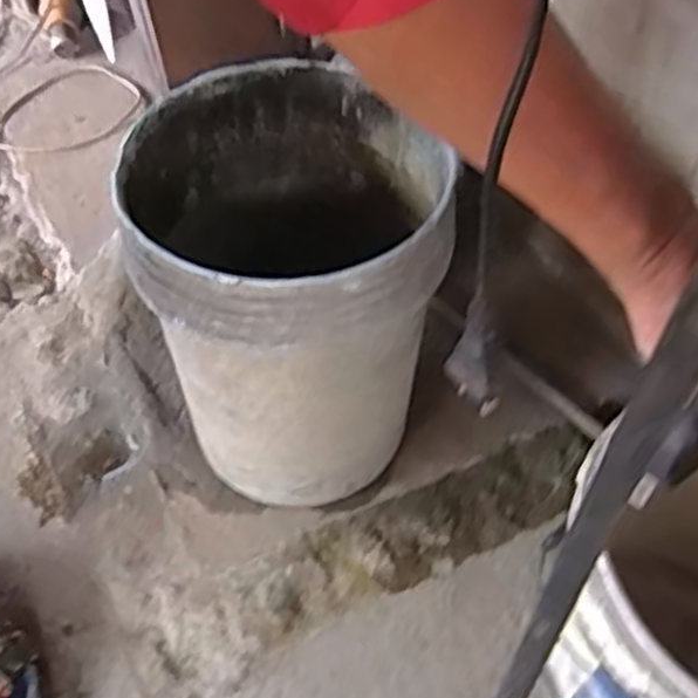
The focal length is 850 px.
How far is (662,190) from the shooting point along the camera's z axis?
1.371 ft

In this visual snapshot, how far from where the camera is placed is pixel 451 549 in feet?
3.088

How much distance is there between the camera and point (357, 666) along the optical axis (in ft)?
2.841

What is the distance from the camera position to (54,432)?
40.85 inches

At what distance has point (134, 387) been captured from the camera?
1.062m

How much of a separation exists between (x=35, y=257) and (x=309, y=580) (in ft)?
2.073

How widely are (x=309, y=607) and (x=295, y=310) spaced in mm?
381

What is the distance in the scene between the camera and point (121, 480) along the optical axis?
993 millimetres

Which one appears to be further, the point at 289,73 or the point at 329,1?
the point at 289,73

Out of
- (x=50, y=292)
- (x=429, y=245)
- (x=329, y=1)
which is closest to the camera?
(x=329, y=1)

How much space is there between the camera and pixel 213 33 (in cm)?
79.2

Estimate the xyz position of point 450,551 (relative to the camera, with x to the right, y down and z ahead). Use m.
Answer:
(0.112, 0.226, 0.940)

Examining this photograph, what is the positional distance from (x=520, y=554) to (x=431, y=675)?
0.559ft

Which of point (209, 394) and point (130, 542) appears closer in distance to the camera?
point (209, 394)

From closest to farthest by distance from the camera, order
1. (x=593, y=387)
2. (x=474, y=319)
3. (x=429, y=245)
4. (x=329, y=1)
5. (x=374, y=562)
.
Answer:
1. (x=474, y=319)
2. (x=329, y=1)
3. (x=429, y=245)
4. (x=374, y=562)
5. (x=593, y=387)

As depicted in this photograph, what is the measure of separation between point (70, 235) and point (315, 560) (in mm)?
613

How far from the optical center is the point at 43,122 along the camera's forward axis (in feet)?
4.562

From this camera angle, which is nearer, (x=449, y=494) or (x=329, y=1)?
(x=329, y=1)

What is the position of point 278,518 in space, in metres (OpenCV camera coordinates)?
(-0.080, 0.192, 0.952)

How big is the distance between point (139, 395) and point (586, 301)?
57.1cm

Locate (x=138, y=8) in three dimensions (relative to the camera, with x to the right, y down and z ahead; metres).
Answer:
(-0.183, -0.294, 0.756)

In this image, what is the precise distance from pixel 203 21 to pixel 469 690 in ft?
2.256

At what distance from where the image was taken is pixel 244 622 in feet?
2.921
